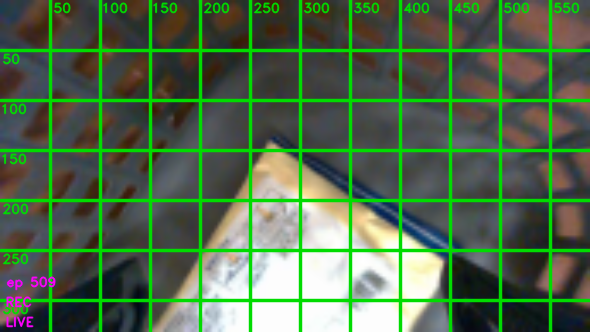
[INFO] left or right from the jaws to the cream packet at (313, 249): Right.
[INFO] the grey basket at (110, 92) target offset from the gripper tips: 9.4 cm to the left, 4.0 cm up, 8.1 cm forward.
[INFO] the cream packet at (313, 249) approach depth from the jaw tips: 7.3 cm.
